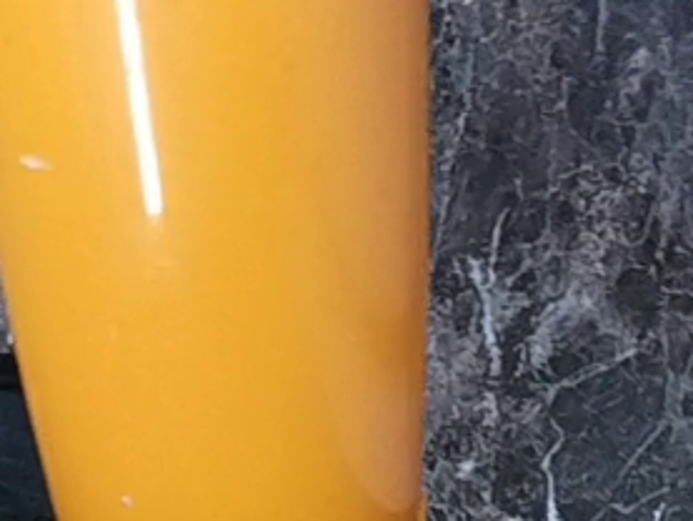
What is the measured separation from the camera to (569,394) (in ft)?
1.018

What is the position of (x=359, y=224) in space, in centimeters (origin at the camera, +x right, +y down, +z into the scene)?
(0.1, -0.2, 5.9)

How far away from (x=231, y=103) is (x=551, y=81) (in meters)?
0.219

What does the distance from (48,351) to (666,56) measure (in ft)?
0.826

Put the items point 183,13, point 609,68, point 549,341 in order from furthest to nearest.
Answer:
point 549,341 → point 609,68 → point 183,13

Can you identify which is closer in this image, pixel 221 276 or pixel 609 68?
pixel 221 276

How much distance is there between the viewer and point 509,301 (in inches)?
11.13

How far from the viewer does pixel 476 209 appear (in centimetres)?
26.3

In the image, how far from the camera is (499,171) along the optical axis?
26.1 cm

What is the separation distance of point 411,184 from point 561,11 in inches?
8.07

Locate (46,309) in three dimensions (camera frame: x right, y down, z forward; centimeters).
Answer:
(-2.2, 0.4, 6.1)

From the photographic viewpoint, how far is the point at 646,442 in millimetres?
339

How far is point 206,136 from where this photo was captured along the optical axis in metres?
0.052

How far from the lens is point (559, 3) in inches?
9.65

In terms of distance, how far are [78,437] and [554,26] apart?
0.217 metres

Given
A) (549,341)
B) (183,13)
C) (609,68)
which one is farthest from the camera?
(549,341)

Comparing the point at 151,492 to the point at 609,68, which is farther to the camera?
the point at 609,68

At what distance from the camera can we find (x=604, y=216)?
0.282 metres

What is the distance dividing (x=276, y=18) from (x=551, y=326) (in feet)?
0.844

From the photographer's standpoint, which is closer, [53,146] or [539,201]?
[53,146]

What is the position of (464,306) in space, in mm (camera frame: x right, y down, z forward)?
(38, 15, 277)

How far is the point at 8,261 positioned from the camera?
0.062 m
